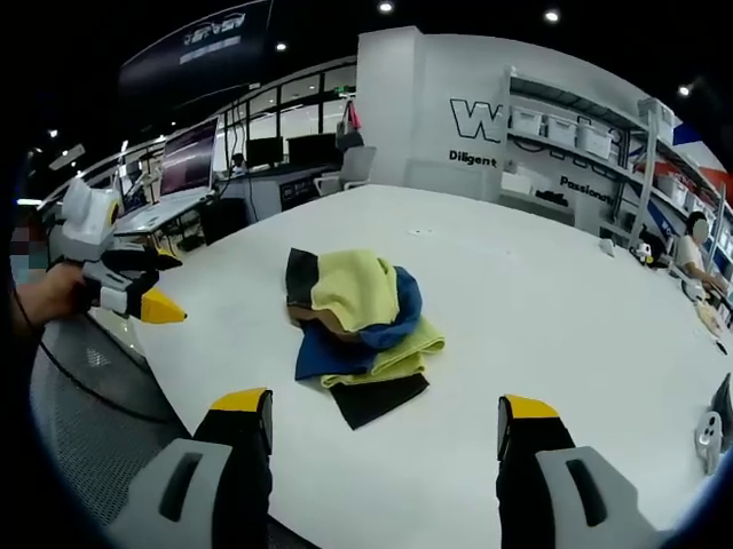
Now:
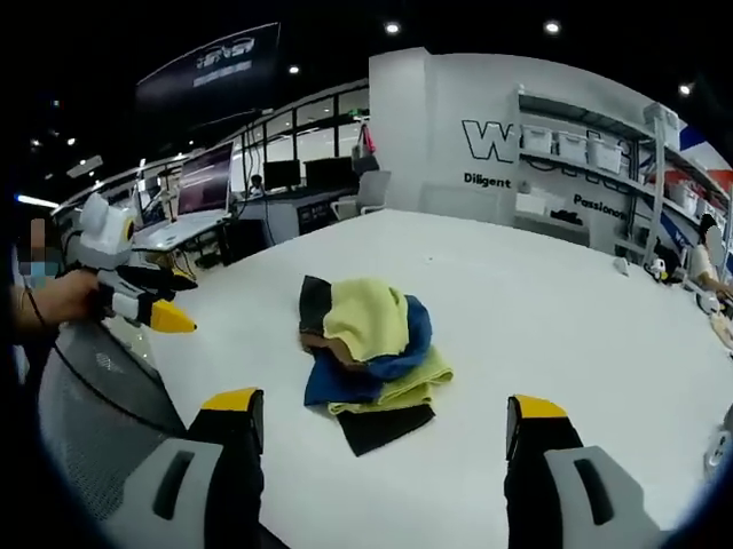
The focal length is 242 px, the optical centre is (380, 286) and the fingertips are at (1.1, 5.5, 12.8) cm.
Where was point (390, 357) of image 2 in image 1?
[382, 326]
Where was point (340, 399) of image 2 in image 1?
[334, 371]
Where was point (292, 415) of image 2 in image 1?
[284, 391]
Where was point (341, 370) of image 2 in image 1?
[334, 340]
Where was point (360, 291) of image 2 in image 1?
[348, 262]
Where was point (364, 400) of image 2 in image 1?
[358, 371]
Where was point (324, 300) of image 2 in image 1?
[311, 272]
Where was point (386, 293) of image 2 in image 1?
[375, 264]
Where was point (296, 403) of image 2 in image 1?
[287, 378]
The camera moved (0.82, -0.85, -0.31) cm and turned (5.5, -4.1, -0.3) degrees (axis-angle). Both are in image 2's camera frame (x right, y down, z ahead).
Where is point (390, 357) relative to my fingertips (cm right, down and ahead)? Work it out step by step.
Same point in image 1: (382, 326)
Lens distortion: small
With the camera's turn undone = (382, 326) rotated by (-5.5, 4.1, 0.3) degrees = (399, 351)
Disparity in x = 399 - 390 = 9 px, too small to triangulate
Estimated depth ~ 23.6 cm
Right of the camera ~ 0.9 cm
Down from the camera ~ 7.2 cm
From the fingertips = (right, down, depth) - fingertips = (0.9, 7.2, 23.6) - (1.1, 5.5, 12.8) = (-0.2, 1.7, 10.8) cm
Would closing now pinch that exact spot? no
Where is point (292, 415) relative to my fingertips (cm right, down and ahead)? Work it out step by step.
Same point in image 1: (284, 391)
Lens distortion: too large to triangulate
Estimated depth ~ 21.3 cm
Right of the camera ~ -9.2 cm
Down from the camera ~ 13.5 cm
From the fingertips = (right, down, depth) - fingertips = (-9.2, 13.5, 21.3) - (1.1, 5.5, 12.8) = (-10.3, 8.0, 8.5) cm
Would closing now pinch that exact spot? no
